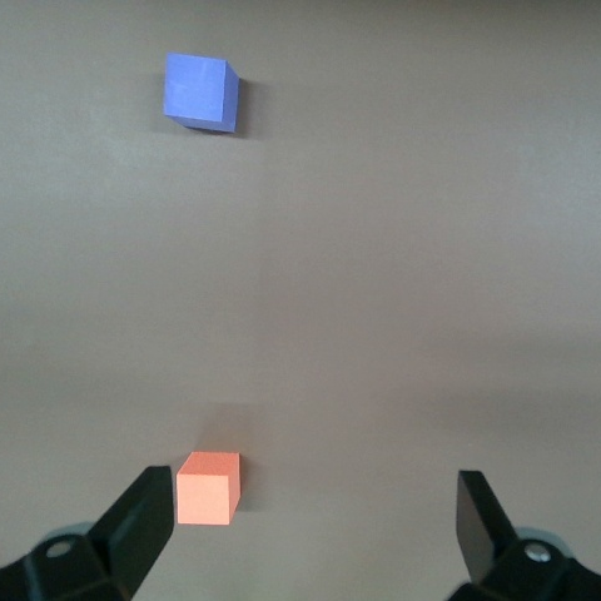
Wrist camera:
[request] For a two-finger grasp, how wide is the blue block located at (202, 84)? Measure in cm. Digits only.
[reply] 7.1
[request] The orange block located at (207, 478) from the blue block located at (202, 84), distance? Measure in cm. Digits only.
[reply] 42.8
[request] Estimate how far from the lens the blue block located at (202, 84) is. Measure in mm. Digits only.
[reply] 481
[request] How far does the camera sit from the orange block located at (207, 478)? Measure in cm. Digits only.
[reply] 55.7
